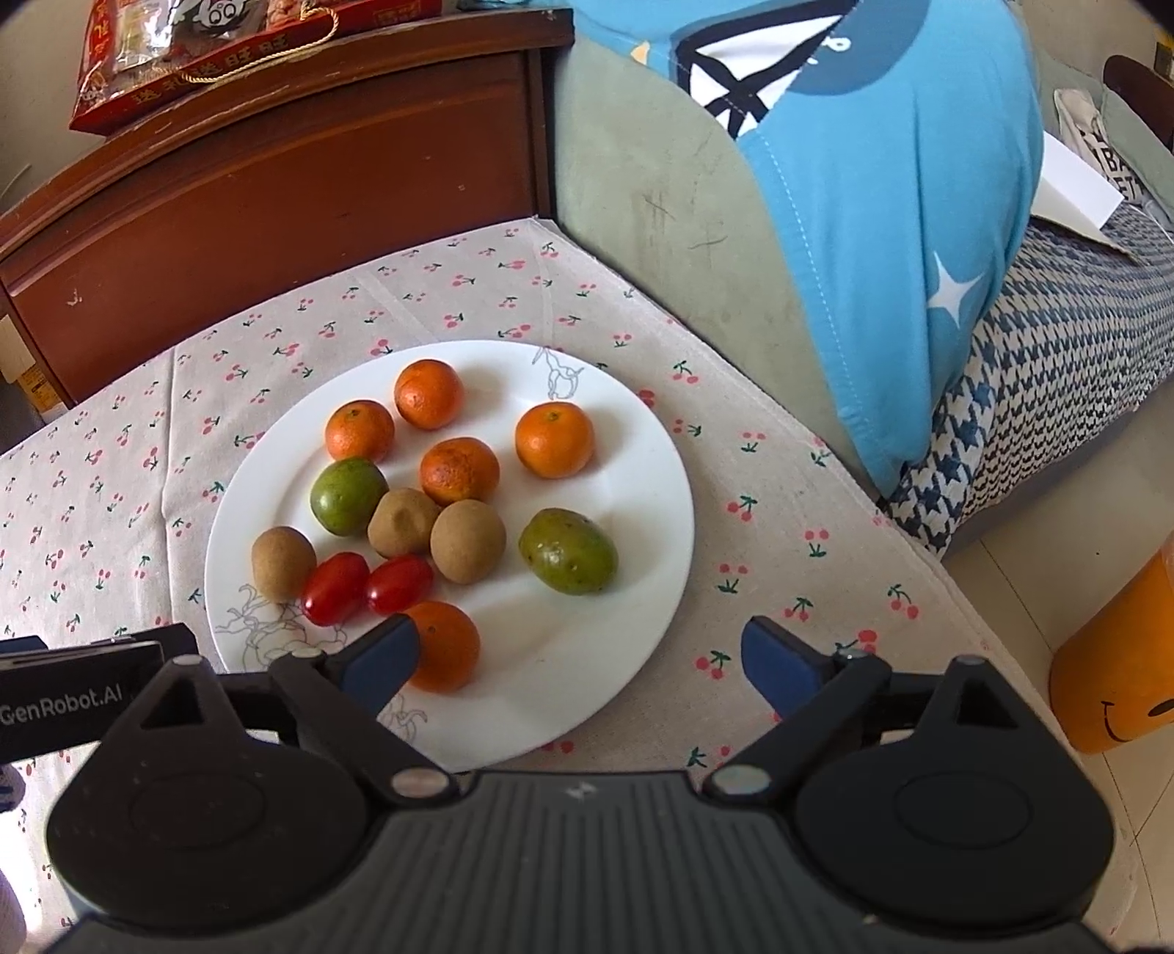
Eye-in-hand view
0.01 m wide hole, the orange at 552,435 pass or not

No.

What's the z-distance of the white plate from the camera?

About 0.174 m.

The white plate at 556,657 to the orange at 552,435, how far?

About 0.085 m.

